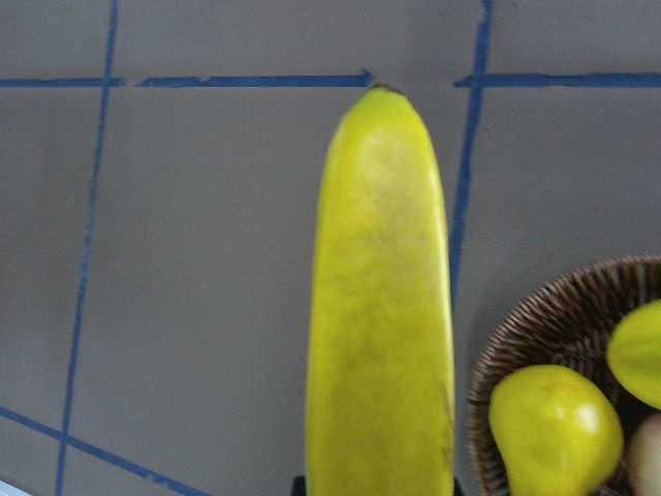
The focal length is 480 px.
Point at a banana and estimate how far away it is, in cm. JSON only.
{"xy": [379, 408], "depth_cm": 11.0}
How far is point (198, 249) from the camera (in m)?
0.472
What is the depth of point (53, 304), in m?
0.550
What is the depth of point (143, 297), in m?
0.498
